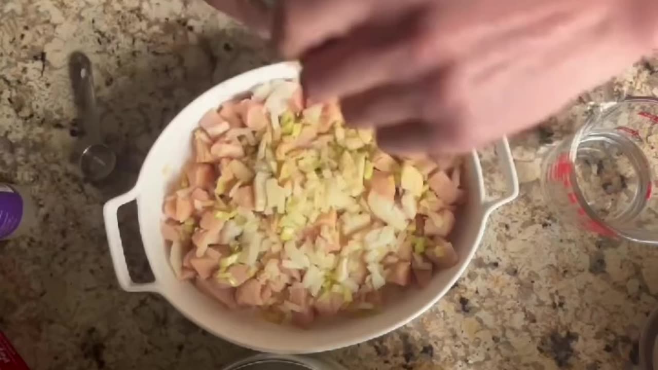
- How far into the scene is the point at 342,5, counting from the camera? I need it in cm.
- Depth: 62.9 centimetres.
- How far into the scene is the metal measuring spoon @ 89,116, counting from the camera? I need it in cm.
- Depth: 108.7 centimetres.
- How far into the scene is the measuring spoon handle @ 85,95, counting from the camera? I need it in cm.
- Depth: 108.8 centimetres.
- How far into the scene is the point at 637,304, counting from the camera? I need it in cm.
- Depth: 105.5 centimetres.
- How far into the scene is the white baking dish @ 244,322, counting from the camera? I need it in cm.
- Depth: 102.6 centimetres.
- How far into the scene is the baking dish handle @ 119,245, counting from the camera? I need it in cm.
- Depth: 99.3 centimetres.
